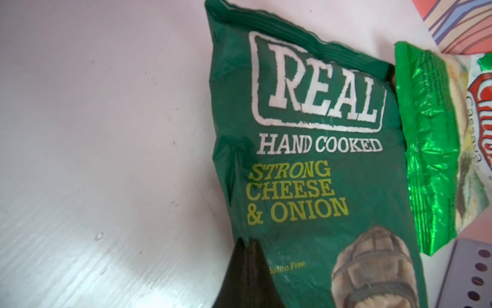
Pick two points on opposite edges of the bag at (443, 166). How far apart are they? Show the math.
True size ≈ 16.4 cm
Edges: (443, 54), (443, 244)
Size in the image = 244 - 54 = 190 px
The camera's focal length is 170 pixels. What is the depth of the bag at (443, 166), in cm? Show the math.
Depth = focal length · true size / size in the image = 170 · 16.4 / 190 = 14.7 cm
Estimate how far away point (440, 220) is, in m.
0.156
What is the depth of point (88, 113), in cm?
9.3
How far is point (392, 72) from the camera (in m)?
0.167
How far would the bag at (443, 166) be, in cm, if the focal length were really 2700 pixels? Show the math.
Depth = focal length · true size / size in the image = 2700 · 16.4 / 190 = 233.1 cm
